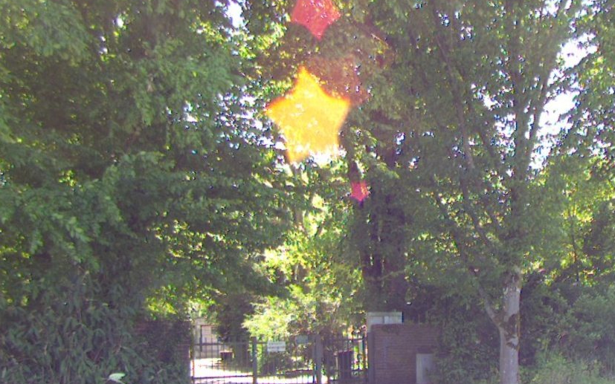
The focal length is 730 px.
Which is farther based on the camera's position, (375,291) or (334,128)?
(375,291)

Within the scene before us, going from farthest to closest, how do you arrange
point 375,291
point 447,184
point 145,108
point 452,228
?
point 375,291 → point 447,184 → point 452,228 → point 145,108

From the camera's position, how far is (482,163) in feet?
43.3

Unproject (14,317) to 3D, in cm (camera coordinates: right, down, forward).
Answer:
(-382, 161, 994)

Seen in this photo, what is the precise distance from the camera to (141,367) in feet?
34.5

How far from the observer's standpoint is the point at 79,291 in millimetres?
9518

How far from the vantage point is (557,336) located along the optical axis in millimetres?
14167

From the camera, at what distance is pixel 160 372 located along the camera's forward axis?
1097cm

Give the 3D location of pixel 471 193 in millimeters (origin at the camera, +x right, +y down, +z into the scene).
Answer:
(2877, 13, 12691)

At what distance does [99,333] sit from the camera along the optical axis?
951 cm

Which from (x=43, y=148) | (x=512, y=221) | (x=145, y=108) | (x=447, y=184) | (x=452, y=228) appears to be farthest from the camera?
(x=447, y=184)

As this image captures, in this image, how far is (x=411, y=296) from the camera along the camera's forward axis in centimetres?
2007

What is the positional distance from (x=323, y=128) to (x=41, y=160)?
399 cm

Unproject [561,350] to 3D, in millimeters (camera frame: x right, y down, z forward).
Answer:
(5074, 3019, 13991)

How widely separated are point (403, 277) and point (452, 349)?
6405mm

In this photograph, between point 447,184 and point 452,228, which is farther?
point 447,184

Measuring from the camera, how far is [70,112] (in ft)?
35.8

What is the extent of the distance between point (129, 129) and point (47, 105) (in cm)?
191

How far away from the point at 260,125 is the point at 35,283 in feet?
11.8

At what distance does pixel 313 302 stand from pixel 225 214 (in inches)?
692

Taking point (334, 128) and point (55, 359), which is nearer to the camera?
point (55, 359)

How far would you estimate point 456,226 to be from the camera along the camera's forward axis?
42.8ft

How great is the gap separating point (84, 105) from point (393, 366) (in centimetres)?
1068
